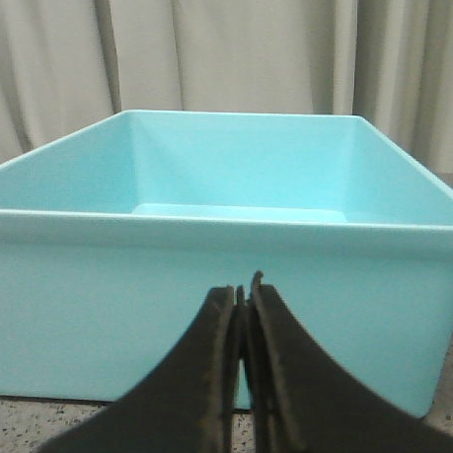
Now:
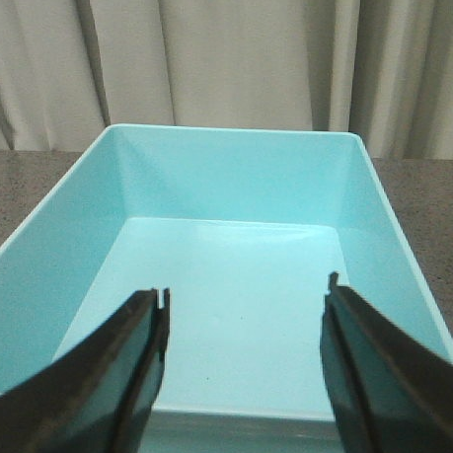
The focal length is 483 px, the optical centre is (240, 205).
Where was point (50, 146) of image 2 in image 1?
hidden
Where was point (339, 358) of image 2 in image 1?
on the gripper
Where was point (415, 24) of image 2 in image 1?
[413, 43]
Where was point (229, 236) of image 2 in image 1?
[239, 218]
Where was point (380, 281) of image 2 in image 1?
[392, 214]
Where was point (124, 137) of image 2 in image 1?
[140, 120]
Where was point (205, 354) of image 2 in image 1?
hidden
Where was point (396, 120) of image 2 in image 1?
[399, 137]
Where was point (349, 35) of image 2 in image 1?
[352, 51]
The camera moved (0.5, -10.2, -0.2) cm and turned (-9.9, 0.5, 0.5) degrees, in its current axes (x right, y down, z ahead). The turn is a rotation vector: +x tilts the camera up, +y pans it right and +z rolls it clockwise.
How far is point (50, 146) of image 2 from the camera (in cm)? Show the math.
Same point in image 1: hidden, so can't triangulate
Depth by eye ≈ 66.6 cm
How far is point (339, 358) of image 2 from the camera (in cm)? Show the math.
Same point in image 1: it moves with the camera, so can't triangulate
Depth by eye ≈ 10.3 cm
